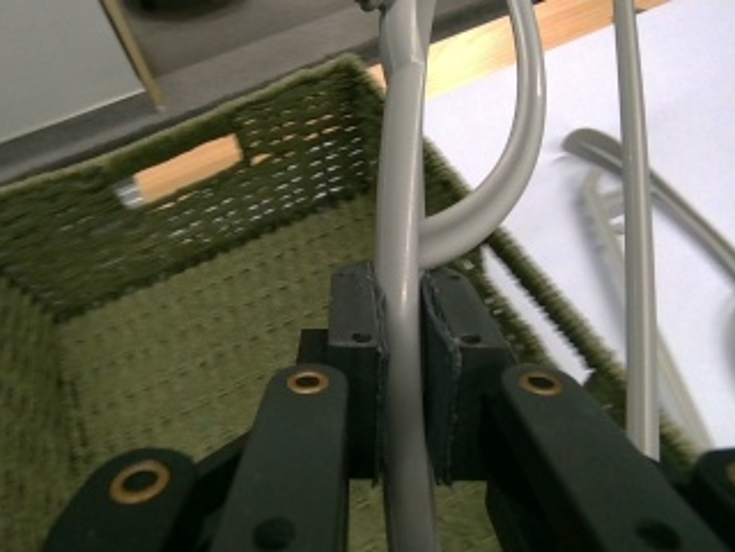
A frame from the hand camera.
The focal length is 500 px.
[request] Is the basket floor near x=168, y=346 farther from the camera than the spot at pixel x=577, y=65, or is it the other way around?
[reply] The spot at pixel x=577, y=65.
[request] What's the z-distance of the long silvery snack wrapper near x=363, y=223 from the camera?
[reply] No long silvery snack wrapper in view.
